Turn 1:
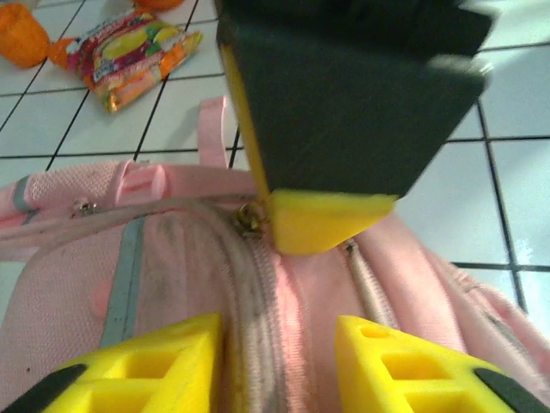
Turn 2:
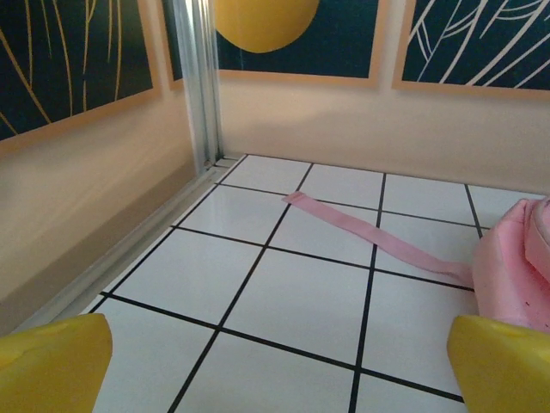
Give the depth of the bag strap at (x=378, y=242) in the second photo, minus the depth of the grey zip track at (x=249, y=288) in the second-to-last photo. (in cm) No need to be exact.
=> 23 cm
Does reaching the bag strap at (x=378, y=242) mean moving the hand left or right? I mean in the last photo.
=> right
